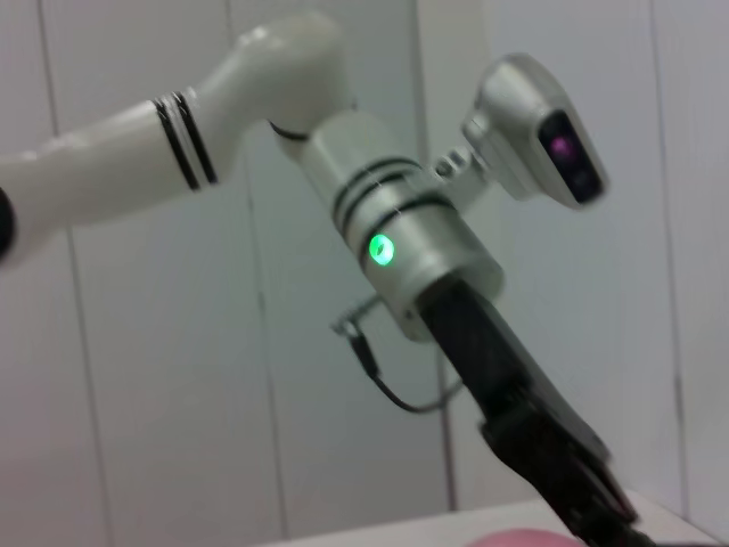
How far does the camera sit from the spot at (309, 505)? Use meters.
Close to 1.51 metres.
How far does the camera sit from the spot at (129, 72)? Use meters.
Close to 1.32 metres.
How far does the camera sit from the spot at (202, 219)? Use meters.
Close to 1.41 metres.
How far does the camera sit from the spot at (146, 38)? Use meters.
Close to 1.32 metres.
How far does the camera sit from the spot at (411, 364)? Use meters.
Close to 1.48 metres.
